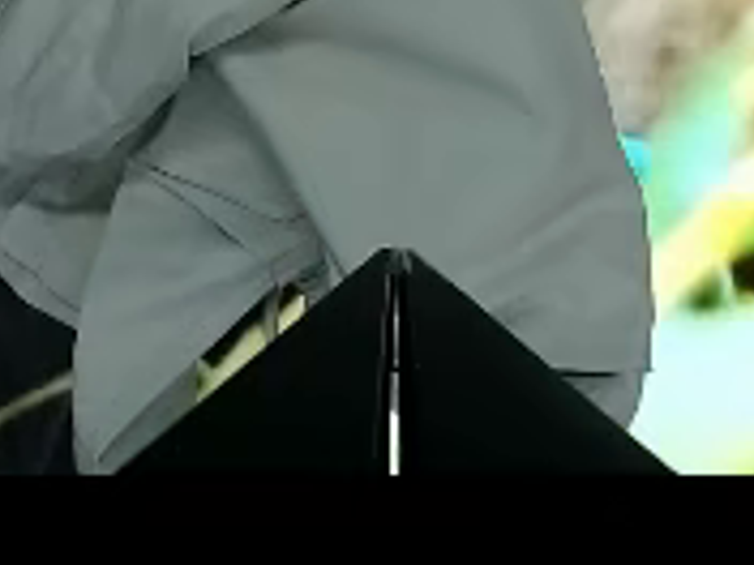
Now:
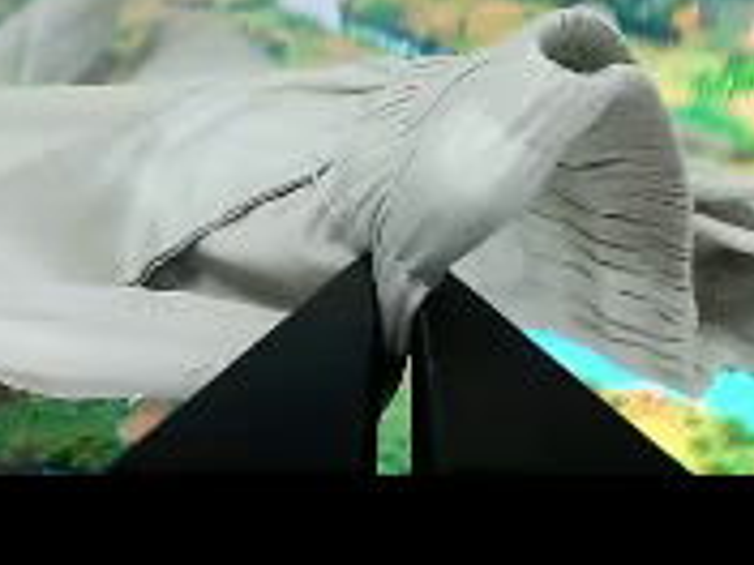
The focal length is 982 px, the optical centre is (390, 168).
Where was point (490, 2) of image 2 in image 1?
out of view
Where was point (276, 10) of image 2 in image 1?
out of view
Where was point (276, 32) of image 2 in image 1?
out of view
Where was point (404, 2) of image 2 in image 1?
out of view
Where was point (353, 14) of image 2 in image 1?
out of view
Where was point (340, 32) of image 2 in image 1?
out of view
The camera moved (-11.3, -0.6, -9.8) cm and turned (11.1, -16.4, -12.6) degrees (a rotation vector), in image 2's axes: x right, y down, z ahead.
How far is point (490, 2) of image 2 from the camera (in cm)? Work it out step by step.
In image 1: out of view, so can't triangulate
Estimated depth ≈ 67.2 cm
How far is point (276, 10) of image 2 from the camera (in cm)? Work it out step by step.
In image 1: out of view, so can't triangulate
Estimated depth ≈ 75.6 cm
